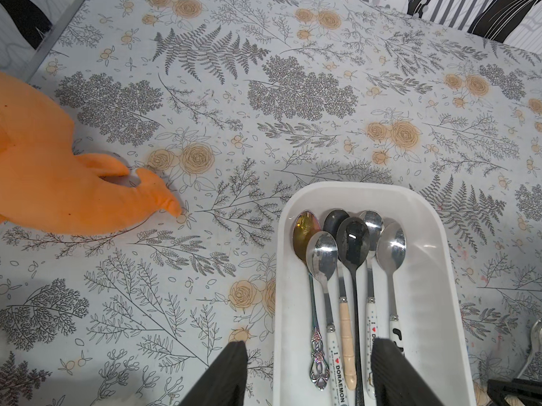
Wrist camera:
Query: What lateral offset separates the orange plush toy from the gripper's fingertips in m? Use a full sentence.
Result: The horizontal offset in the image from the tool tip to the orange plush toy is 0.235 m left.
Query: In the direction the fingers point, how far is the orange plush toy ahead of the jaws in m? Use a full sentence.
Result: Projected onto the approach axis, the distance from the fingertips to the orange plush toy comes to 0.131 m.
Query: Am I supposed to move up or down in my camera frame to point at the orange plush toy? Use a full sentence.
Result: In my own camera frame, to point at the orange plush toy I have to go up.
